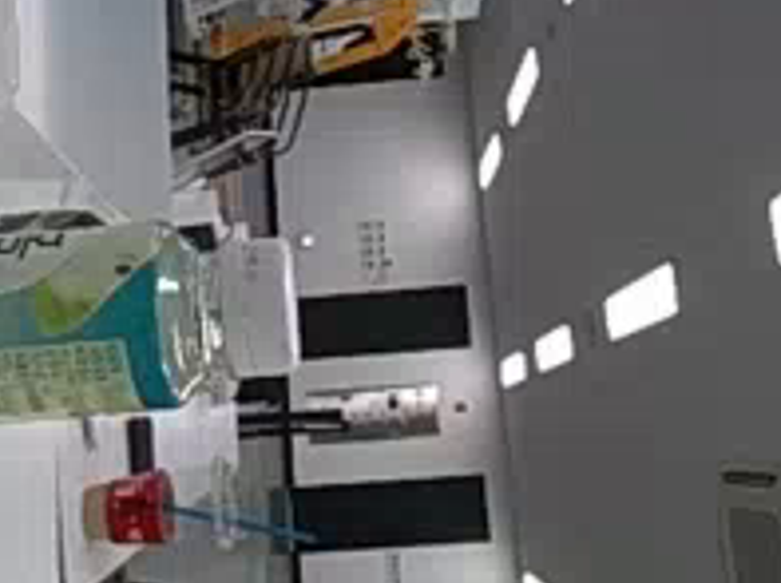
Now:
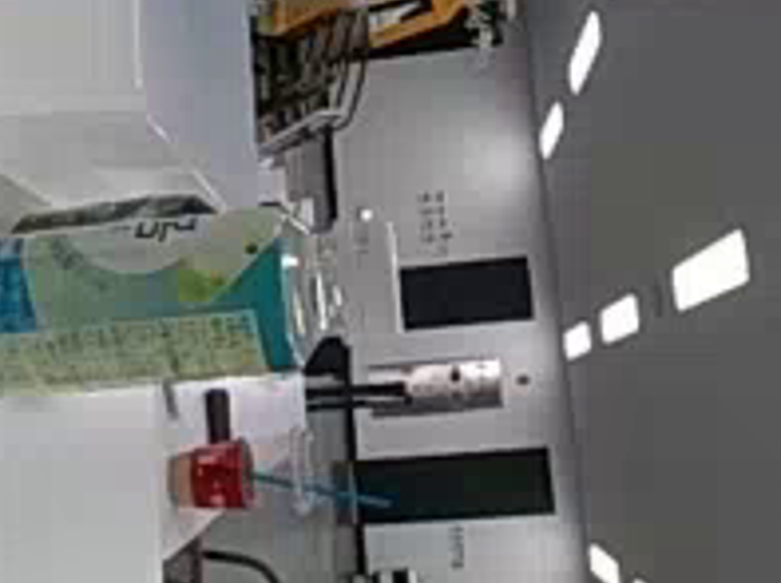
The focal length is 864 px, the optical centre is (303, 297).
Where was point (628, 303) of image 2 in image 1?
[562, 333]
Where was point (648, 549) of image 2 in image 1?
[583, 577]
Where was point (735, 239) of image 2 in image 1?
[665, 272]
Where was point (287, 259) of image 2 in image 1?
[165, 282]
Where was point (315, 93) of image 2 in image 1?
[255, 117]
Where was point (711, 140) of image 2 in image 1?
[642, 175]
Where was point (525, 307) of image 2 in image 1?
[462, 335]
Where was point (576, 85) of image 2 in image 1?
[514, 117]
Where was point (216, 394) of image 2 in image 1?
[138, 424]
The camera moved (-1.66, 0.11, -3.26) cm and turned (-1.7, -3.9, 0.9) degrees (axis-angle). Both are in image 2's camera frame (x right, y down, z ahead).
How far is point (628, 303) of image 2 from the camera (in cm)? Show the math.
In image 1: (562, 333)
Lens distortion: small
With the camera's turn undone = (562, 333) rotated by (1.7, 3.9, -0.9) degrees = (628, 303)
Shift in x = 628 - 628 = 0 px, too small to triangulate
Estimated depth ~ 650.8 cm
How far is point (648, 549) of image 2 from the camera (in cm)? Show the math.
In image 1: (583, 577)
Lens distortion: small
With the camera's turn undone = (583, 577) rotated by (1.7, 3.9, -0.9) degrees = (651, 551)
Shift in x = 651 - 648 = 3 px, too small to triangulate
Estimated depth ~ 655.6 cm
